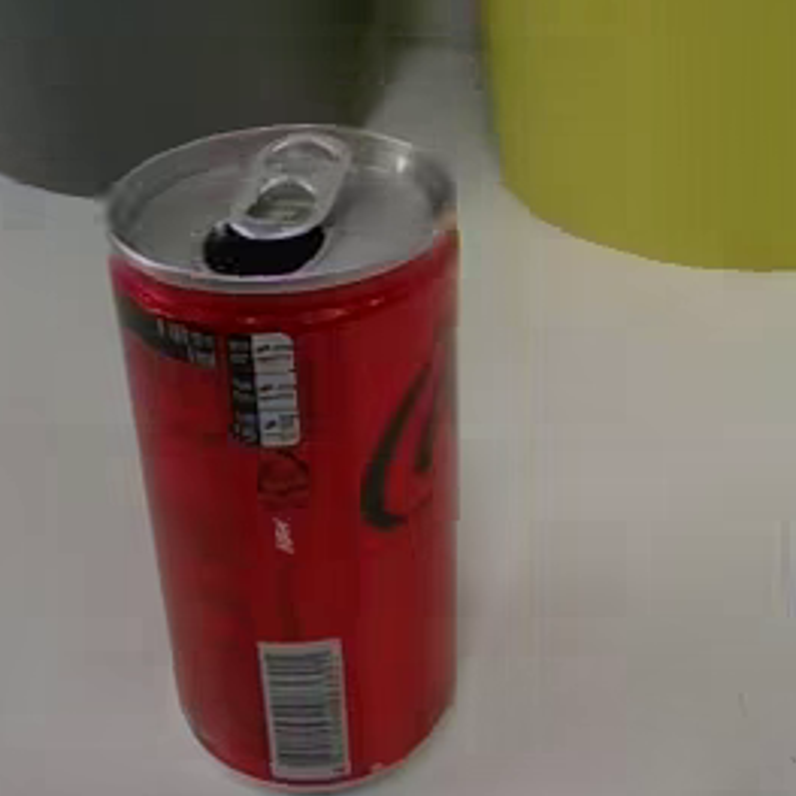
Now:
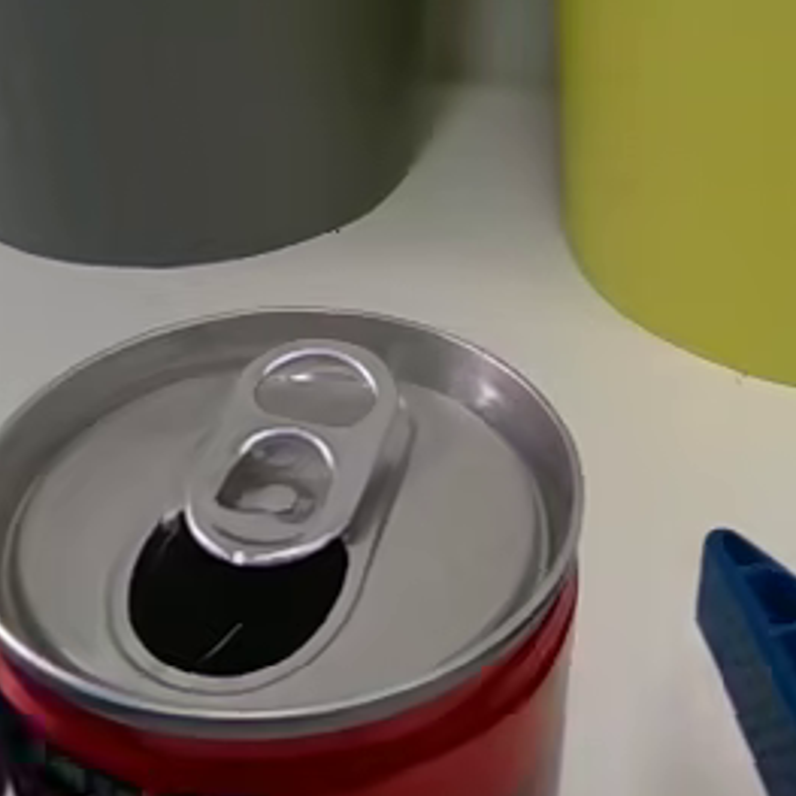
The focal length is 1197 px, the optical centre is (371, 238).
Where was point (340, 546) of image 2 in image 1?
[320, 229]
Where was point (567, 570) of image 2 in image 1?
[446, 234]
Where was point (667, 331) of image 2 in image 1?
[574, 226]
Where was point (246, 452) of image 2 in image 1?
[263, 192]
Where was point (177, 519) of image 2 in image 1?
[223, 226]
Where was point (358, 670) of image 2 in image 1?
[332, 271]
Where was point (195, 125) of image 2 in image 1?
[188, 76]
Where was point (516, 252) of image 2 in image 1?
[454, 176]
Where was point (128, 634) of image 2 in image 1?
[207, 265]
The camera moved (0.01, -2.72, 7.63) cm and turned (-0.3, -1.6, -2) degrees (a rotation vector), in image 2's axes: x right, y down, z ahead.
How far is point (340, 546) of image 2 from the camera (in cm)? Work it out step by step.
Same point in image 1: (320, 229)
Lens distortion: small
With the camera's turn undone = (320, 229) rotated by (0.3, 1.6, 2) degrees = (354, 222)
Shift in y = 222 − 546 = -324 px
Pixels from centre = 222 − 238 = -16 px
Depth = (focal length × move down − pixels from centre × move ahead) ÷ shift = (1197 × (-2.72) − (-16) × 7.63) ÷ (-324) = (-3255.84 − (-122.08)) ÷ (-324) = -3133.76 ÷ (-324) = 9.7 cm
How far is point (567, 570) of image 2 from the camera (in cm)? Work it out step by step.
Same point in image 1: (446, 234)
Lens distortion: small
With the camera's turn undone = (446, 234) rotated by (0.3, 1.6, 2) degrees = (480, 231)
Shift in y = 231 − 570 = -339 px
Pixels from centre = 231 − 238 = -7 px
Depth = (focal length × move down − pixels from centre × move ahead) ÷ shift = (1197 × (-2.72) − (-7) × 7.63) ÷ (-339) = (-3255.84 − (-53.41)) ÷ (-339) = -3202.43 ÷ (-339) = 9.4 cm
